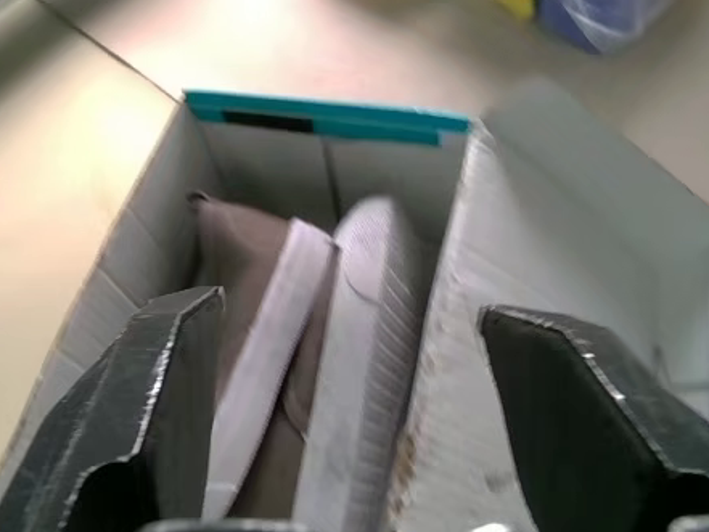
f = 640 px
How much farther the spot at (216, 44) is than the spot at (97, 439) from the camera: three hundred ninety-one millimetres.
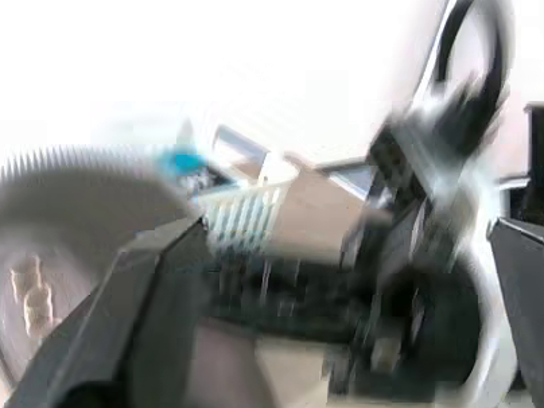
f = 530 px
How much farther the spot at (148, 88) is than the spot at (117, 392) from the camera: six hundred seventy-five millimetres.
